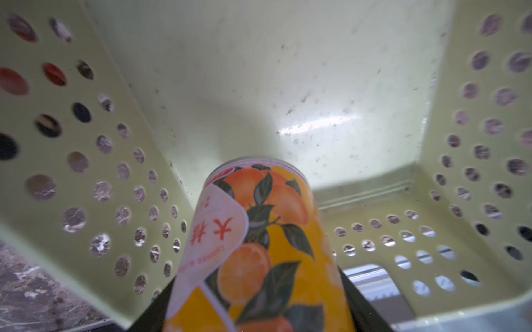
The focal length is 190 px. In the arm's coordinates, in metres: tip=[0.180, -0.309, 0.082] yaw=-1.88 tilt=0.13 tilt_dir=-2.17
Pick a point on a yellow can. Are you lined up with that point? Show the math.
Yellow can: pixel (257, 242)
Where the gripper would land: (252, 191)
Gap right in the picture ≈ -0.003 m
Gap up in the picture ≈ 0.039 m (as if seen from straight overhead; perspective puts the point's pixel below the landing spot)
Picture right, in the arm's axes = (cos(yaw), sin(yaw)) = (cos(-1.88), sin(-1.88)) = (-0.304, -0.953)
Picture up, in the arm's axes = (-sin(yaw), cos(yaw)) = (0.953, -0.304)
Move = gap right × picture right + gap up × picture up = -0.003 × (-0.304, -0.953) + 0.039 × (0.953, -0.304) = (0.038, -0.009) m
New position = tip + move = (0.180, -0.309) + (0.038, -0.009) = (0.218, -0.318) m
Length of the move = √(0.038² + (-0.009)²) = 0.039 m
Lined up (within 0.02 m)? 0.039 ≥ 0.02, so no
